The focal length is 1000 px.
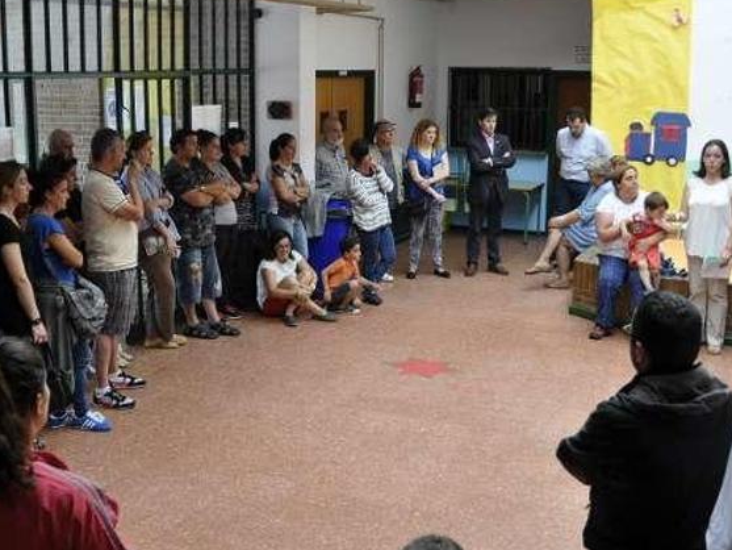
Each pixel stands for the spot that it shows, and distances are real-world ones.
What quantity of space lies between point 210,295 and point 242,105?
1.86m

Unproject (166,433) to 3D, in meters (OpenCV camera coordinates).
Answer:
(-1.02, 0.81, 5.06)

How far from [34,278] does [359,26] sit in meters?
5.54

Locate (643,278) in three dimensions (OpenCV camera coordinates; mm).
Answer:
(1875, 21, 6932)

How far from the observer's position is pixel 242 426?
5.17 metres

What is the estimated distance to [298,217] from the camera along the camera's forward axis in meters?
7.64

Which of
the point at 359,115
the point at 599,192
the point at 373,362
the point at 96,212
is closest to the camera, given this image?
the point at 96,212

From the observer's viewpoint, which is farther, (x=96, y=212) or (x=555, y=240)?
(x=555, y=240)

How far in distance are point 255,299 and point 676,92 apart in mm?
4372

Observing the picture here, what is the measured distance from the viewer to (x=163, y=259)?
6322 millimetres

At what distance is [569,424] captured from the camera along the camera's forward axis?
5.35m

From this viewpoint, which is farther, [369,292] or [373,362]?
[369,292]

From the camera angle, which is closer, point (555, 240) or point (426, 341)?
point (426, 341)

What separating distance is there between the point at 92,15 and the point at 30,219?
6.79ft

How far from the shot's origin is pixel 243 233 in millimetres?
7498

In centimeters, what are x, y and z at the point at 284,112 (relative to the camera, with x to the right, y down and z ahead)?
(-65, -130, 799)

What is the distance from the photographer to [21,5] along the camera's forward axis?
5.70m

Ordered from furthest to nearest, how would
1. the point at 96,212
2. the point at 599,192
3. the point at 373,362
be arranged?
the point at 599,192 → the point at 373,362 → the point at 96,212

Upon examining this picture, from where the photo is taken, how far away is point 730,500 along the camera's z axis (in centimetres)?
206

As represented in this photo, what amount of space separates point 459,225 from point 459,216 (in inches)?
4.4

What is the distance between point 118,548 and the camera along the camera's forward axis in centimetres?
199

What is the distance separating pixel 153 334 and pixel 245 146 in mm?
1602

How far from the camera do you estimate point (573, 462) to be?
2429 mm
